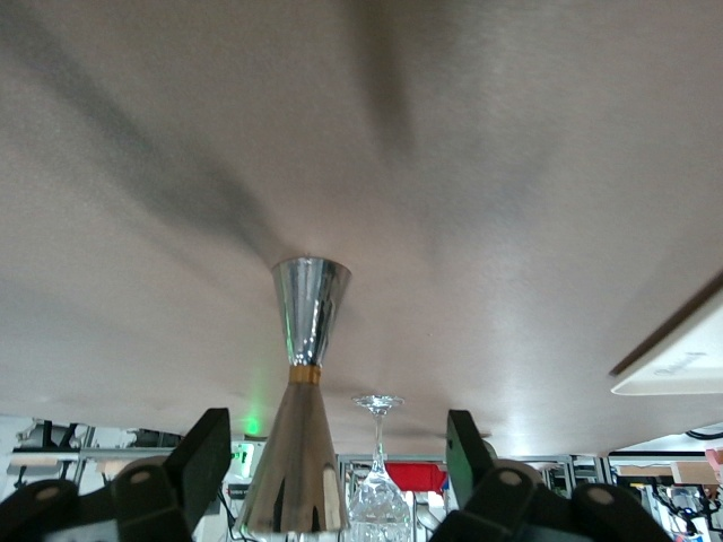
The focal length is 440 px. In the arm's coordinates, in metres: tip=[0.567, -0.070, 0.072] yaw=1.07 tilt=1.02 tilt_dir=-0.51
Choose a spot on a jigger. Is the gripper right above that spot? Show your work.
Jigger: pixel (303, 395)
Where the gripper would land: (342, 249)
Offset right in the image ≈ -0.018 m
Offset up in the image ≈ -0.020 m
Image right, in the arm's axes = (cos(yaw), sin(yaw)) = (cos(1.07), sin(1.07)) = (0.480, 0.877)
Image up, in the arm's axes = (-sin(yaw), cos(yaw)) = (-0.877, 0.480)
Move = offset right × image right + offset up × image up = -0.018 × (0.480, 0.877) + (-0.020) × (-0.877, 0.480) = (0.009, -0.025) m
Target = tip + move = (0.567, -0.070) + (0.009, -0.025) = (0.576, -0.095) m
Length of the move = √(0.009² + (-0.025)²) = 0.027 m
Lined up (within 0.02 m)? 0.027 ≥ 0.02, so no
